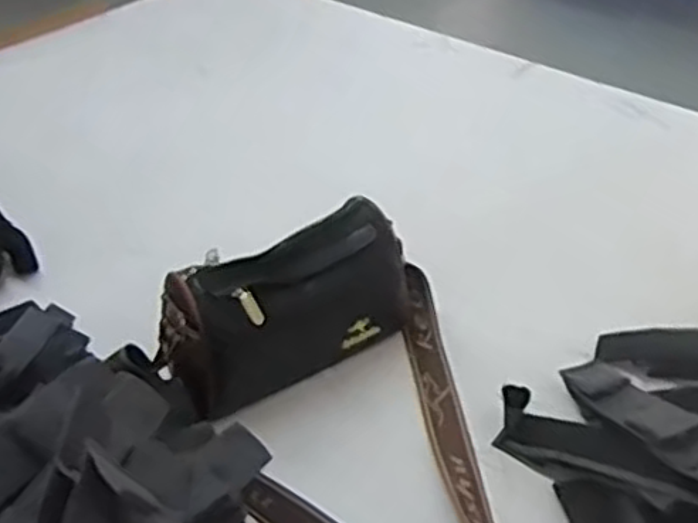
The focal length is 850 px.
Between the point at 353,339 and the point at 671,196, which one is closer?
the point at 353,339

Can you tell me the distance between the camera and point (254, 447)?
68.1cm

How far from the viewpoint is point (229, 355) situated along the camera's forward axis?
75.7cm

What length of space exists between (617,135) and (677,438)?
0.73 metres

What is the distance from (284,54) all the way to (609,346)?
38.44 inches

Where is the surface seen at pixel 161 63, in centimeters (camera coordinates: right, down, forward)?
(-34.5, -36.5, 154.6)

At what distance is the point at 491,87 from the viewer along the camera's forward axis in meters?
1.43

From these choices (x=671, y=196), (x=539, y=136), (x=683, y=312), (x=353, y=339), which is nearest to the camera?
(x=353, y=339)

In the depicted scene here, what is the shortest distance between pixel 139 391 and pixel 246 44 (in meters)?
1.10

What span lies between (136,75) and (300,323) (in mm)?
910

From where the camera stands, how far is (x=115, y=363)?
0.80 meters

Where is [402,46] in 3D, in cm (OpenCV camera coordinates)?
(10.3, -41.7, 162.7)

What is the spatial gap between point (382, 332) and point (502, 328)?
0.705 ft

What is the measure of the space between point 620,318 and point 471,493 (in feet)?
1.33

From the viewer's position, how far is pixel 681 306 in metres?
1.04

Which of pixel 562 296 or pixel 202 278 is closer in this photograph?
pixel 202 278

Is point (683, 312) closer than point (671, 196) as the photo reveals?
Yes

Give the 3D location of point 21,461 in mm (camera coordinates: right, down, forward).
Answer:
(-226, 138, 596)

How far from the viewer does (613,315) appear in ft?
3.45

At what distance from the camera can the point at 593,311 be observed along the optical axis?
1.06 meters

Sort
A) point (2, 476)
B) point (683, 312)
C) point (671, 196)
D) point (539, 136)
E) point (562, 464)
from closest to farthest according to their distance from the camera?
1. point (2, 476)
2. point (562, 464)
3. point (683, 312)
4. point (671, 196)
5. point (539, 136)

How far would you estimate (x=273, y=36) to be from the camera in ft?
5.56

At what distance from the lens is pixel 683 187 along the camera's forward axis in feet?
3.96
